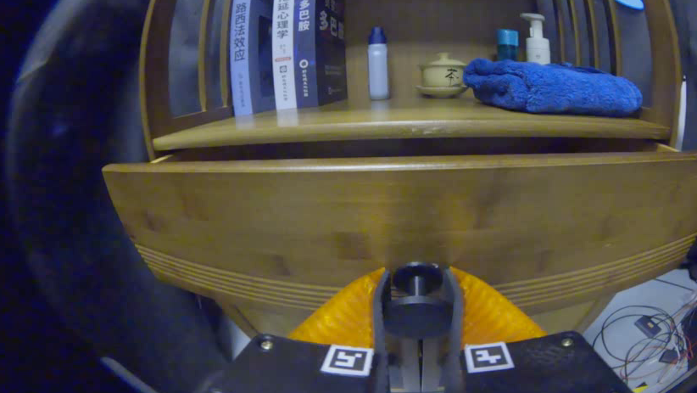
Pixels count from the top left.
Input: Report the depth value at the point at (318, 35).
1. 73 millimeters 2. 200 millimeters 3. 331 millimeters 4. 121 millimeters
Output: 3
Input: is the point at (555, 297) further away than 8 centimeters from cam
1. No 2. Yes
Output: 2
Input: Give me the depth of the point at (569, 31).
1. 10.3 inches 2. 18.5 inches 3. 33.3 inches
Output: 1
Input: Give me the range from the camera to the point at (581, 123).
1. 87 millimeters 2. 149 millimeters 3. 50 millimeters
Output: 2
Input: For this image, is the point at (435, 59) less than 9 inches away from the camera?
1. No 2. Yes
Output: 1
